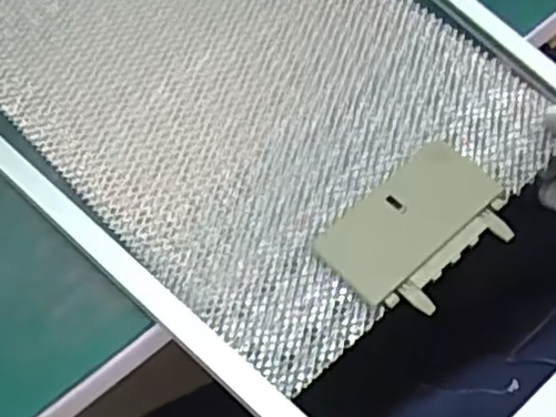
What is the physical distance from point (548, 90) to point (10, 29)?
11.11 inches

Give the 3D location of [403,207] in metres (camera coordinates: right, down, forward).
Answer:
(0.057, 0.000, 0.334)

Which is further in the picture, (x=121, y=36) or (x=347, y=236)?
(x=121, y=36)

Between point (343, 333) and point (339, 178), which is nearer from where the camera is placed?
point (343, 333)

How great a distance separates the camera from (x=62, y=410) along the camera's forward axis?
29.8 centimetres

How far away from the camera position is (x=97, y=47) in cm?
39.1

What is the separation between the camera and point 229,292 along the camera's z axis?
0.317 m

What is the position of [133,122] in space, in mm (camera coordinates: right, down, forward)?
(-71, -42, 362)

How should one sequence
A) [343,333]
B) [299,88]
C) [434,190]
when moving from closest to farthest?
[343,333]
[434,190]
[299,88]

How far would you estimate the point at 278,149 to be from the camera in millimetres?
354

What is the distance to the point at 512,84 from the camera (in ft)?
1.222

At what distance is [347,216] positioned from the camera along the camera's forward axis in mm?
329

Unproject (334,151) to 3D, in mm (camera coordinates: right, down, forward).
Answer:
(27, -27, 353)

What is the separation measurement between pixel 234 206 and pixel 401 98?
0.335 ft

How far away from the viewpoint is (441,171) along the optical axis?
34.3cm

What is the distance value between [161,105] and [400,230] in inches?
5.23

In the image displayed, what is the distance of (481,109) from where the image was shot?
14.35 inches

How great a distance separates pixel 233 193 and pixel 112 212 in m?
0.055

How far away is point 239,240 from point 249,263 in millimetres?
13

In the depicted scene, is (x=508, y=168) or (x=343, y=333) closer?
(x=343, y=333)

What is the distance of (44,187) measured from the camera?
33.9 centimetres

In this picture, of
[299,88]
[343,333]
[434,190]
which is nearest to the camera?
[343,333]
